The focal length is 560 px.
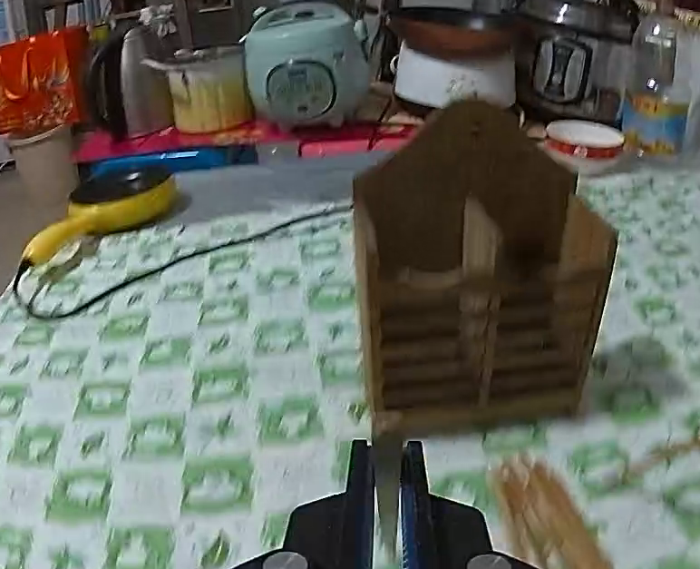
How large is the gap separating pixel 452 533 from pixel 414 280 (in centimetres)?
21.4

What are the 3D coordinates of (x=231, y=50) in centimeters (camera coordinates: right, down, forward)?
(-21.7, -42.2, 93.0)

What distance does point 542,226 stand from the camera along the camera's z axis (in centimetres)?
34.5

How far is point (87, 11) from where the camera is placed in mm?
1927

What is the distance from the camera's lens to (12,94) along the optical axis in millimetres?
1669

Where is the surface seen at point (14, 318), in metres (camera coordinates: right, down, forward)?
(-0.344, 0.029, 0.496)

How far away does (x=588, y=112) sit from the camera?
3.070 ft

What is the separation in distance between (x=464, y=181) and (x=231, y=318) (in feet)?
0.783

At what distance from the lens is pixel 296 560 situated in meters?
0.072

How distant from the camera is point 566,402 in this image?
13.63 inches

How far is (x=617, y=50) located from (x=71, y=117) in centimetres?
172.3

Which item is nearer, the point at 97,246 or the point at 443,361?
the point at 443,361

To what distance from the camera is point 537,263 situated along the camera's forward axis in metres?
0.356

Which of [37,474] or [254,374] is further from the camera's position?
[254,374]

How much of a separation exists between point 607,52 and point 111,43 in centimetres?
91.7

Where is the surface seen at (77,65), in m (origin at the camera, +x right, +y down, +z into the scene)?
(-0.970, -0.780, 1.704)

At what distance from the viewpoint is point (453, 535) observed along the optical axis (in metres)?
0.082

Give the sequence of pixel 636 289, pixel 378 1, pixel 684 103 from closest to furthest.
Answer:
1. pixel 636 289
2. pixel 684 103
3. pixel 378 1

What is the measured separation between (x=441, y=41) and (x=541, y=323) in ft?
2.292

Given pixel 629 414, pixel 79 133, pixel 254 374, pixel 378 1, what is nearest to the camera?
pixel 629 414

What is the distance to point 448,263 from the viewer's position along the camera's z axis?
351 mm

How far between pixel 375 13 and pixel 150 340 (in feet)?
2.558

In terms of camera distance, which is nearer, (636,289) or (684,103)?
(636,289)
